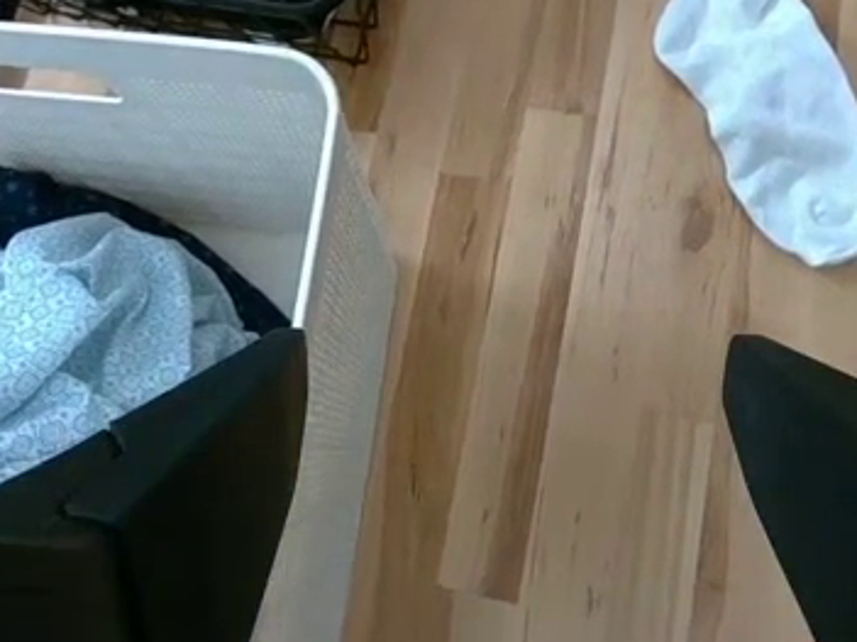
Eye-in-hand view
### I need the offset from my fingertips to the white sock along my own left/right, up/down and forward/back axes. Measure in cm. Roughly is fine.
Right 16 cm, up 1 cm, forward 39 cm

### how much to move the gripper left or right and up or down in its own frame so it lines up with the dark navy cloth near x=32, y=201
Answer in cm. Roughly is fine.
Left 22 cm, down 6 cm

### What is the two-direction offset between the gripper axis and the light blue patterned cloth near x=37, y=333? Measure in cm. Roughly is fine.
Left 17 cm, down 8 cm

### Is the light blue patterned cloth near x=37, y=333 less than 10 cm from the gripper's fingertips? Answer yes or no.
No

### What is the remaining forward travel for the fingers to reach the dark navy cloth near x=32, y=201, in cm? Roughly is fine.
About 29 cm

